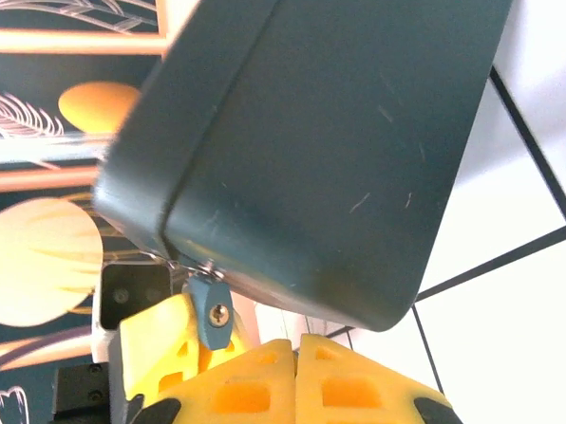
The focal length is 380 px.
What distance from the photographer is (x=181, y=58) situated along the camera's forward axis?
76 mm

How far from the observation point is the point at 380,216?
87mm

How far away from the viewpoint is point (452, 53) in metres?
0.098

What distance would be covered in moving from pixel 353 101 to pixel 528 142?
7.4cm

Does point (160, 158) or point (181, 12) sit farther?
point (181, 12)

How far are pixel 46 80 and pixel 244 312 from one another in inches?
21.94

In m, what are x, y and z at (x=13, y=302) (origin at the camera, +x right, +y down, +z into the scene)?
(-0.495, 0.166, 0.686)

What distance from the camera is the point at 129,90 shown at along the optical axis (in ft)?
2.419

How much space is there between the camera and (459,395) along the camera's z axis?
0.168 meters

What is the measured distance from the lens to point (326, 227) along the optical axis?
83mm

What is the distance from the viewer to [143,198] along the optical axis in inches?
2.90

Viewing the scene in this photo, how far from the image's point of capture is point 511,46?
0.411 feet

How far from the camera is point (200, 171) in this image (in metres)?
0.075

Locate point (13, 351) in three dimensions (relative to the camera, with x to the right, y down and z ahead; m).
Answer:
(-0.470, 0.244, 0.649)

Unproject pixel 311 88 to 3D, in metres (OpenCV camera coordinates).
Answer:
(0.006, -0.028, 0.084)

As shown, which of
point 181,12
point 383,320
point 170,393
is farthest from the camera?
point 181,12

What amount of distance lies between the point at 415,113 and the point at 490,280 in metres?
0.087

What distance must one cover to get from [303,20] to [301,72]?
12 millimetres

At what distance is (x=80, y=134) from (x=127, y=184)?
34.10 inches

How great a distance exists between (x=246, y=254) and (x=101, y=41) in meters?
0.689

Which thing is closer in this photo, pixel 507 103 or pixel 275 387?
pixel 275 387

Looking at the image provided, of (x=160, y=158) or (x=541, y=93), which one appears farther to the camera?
(x=541, y=93)

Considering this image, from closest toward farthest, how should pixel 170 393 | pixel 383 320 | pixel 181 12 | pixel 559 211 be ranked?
pixel 170 393
pixel 383 320
pixel 559 211
pixel 181 12
